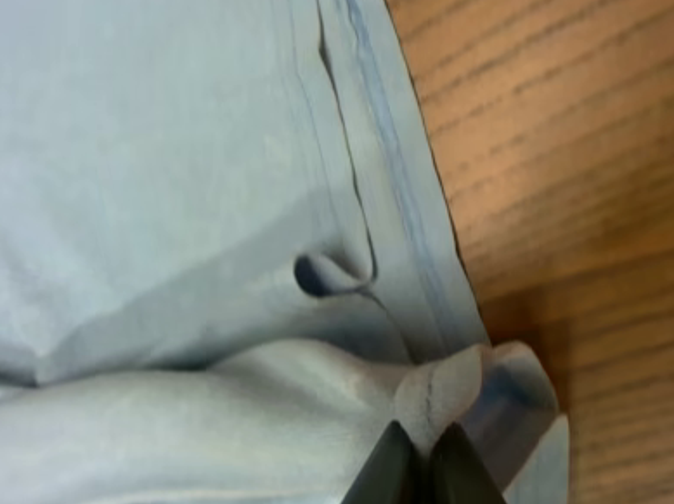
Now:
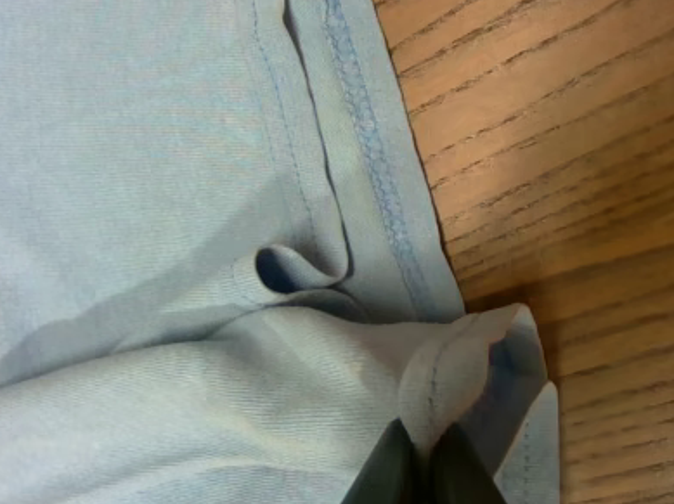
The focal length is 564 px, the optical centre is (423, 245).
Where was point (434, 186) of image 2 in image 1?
[450, 199]
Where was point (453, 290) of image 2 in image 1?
[467, 294]
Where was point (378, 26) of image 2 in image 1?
[402, 59]
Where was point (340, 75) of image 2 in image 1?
[368, 101]
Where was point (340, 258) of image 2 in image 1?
[365, 264]
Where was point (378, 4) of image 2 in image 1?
[402, 39]
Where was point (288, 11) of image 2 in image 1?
[323, 45]
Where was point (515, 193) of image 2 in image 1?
[522, 206]
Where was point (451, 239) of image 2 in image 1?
[465, 247]
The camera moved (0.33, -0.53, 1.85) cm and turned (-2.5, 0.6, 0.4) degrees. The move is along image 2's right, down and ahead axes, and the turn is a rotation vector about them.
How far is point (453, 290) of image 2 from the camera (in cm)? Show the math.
In image 1: (467, 294)
Lens distortion: small
With the camera's turn undone = (467, 294) rotated by (2.5, -0.6, -0.4) degrees = (461, 269)
Parallax in y = 269 - 290 = -21 px
Pixels from centre = 269 - 245 = 24 px
Depth = (focal length * move down - pixels from centre * move ahead) / parallax = (564 * (-0.53) - 24 * 1.85) / (-21) = (-298.92 - 44.4) / (-21) = -343.32 / (-21) = 16.3 cm
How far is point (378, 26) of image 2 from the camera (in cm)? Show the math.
In image 1: (402, 59)
Lens distortion: small
With the camera's turn undone = (402, 59) rotated by (2.5, -0.6, -0.4) degrees = (394, 31)
Parallax in x = 394 - 378 = 16 px
Pixels from centre = 394 - 423 = -29 px
Depth = (focal length * move right - pixels from centre * move ahead) / parallax = (564 * 0.33 - (-29) * 1.85) / 16 = (186.12 - (-53.65)) / 16 = 239.77 / 16 = 15.0 cm
